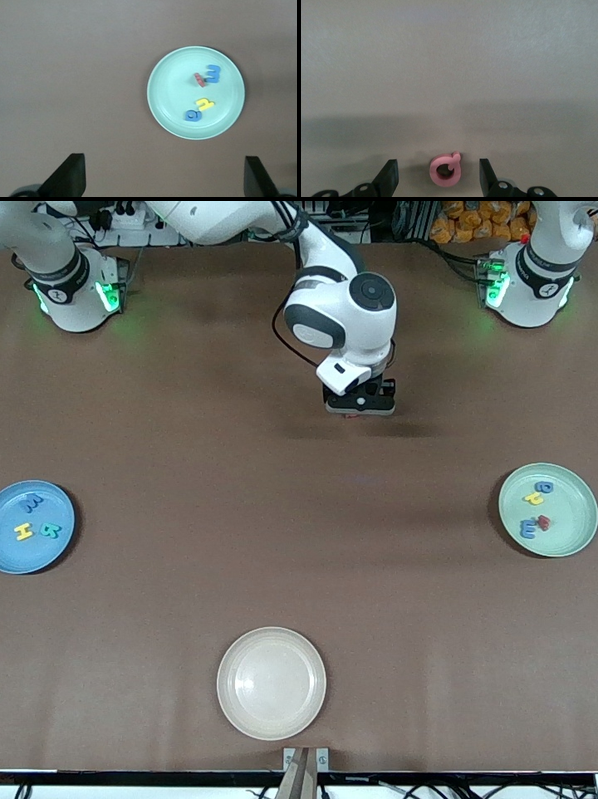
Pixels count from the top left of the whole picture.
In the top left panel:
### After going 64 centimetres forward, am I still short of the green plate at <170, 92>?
Nope

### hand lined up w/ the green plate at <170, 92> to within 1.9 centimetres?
Nope

